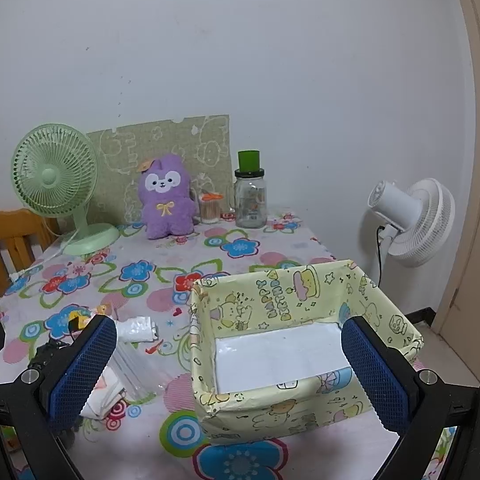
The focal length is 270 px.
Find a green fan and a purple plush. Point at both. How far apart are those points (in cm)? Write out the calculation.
Green fan: pixel (54, 161), depth ≈ 47.7 cm
Purple plush: pixel (164, 183), depth ≈ 65.9 cm
Gap in the image plane ≈ 21.3 cm
Depth gap = 65.9 − 47.7 = 18.2 cm
Straight-line distance = √(gap in the image plane² + depth gap²) = √(21.3² + 18.2²) = 28.0 cm
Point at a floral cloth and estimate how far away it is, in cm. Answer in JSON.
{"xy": [147, 459], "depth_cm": 19.0}
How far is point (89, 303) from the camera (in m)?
0.429
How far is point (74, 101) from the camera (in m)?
0.616
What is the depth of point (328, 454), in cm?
18.3
